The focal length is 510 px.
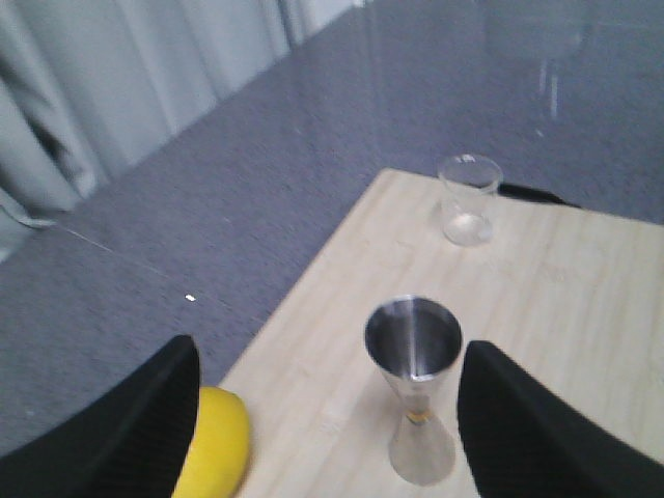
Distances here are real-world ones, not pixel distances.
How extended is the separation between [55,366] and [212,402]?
0.675 ft

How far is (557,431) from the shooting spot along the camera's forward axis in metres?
0.079

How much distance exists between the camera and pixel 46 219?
0.579 meters

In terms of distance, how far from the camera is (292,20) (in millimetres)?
858

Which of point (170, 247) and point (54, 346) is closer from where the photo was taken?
point (54, 346)

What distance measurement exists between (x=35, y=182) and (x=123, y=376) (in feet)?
0.856

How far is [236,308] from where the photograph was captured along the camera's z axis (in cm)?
44.9

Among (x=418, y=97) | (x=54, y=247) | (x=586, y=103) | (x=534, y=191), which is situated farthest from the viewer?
(x=418, y=97)

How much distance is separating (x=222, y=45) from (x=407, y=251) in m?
0.470

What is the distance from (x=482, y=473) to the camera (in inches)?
3.96

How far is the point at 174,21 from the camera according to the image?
0.655 metres

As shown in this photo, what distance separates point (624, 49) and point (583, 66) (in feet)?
0.245

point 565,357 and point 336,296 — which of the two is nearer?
point 565,357

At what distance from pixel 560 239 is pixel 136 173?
487 mm

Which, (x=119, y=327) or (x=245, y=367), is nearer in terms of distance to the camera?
(x=245, y=367)

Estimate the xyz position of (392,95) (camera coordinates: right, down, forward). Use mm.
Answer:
(82, -181, 701)

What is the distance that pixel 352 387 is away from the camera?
14.07 inches

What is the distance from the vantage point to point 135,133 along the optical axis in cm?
66.9

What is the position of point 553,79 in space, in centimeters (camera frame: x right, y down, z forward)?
(28.9, -19.4, 67.4)

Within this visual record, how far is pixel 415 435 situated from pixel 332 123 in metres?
0.452

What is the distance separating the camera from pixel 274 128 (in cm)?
67.9

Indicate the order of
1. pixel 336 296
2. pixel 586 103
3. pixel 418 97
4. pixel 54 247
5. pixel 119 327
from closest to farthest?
pixel 336 296 → pixel 119 327 → pixel 54 247 → pixel 586 103 → pixel 418 97

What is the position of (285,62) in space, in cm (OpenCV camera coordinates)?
(-7.5, -26.5, 82.2)
